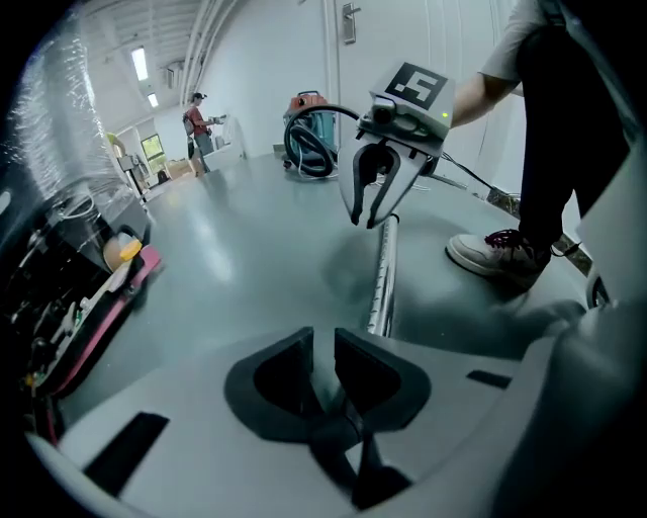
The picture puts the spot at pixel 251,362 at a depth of 0.057 m.
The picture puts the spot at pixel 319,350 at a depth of 0.190 m.
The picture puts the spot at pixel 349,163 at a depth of 0.159 m.
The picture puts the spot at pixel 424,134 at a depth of 0.116 m.
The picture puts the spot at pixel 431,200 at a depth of 0.518 m.
